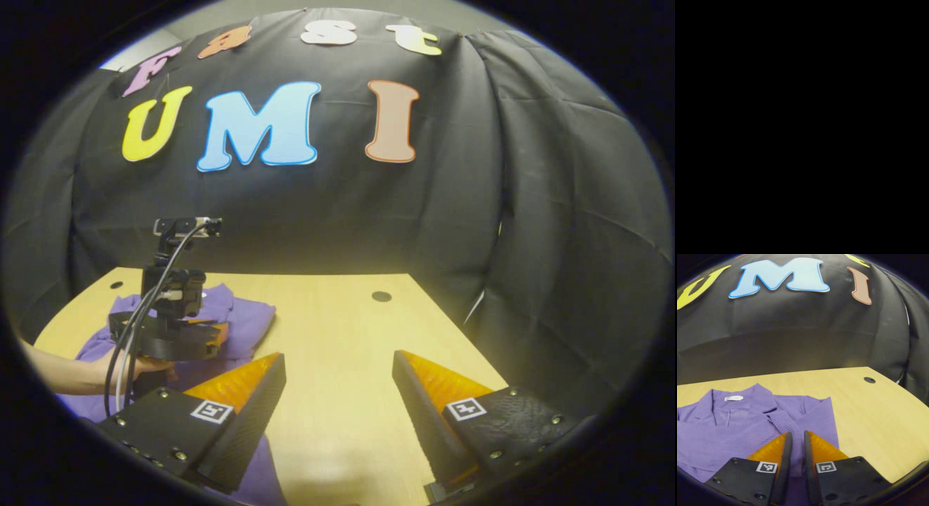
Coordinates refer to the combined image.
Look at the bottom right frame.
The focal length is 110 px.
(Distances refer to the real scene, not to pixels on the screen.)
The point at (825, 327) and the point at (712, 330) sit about 17.7 inches from each other.
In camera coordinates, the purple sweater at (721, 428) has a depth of 7.1 inches.
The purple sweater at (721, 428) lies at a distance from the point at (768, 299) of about 18.3 inches.
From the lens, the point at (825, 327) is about 15.6 inches away.
